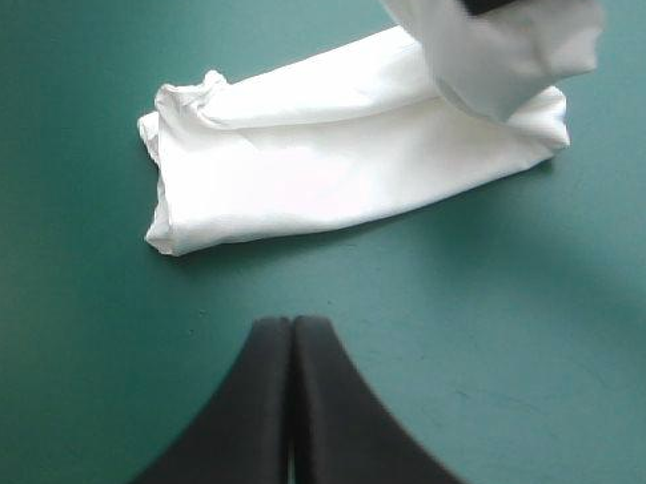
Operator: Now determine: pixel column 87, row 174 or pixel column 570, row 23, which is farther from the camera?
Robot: pixel column 87, row 174
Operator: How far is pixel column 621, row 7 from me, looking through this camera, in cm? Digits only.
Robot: 53
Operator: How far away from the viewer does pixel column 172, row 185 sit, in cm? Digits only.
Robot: 46
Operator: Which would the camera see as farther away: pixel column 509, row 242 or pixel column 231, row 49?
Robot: pixel column 231, row 49
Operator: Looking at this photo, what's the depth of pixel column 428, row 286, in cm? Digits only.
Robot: 45
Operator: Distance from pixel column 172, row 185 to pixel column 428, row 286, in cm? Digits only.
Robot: 19
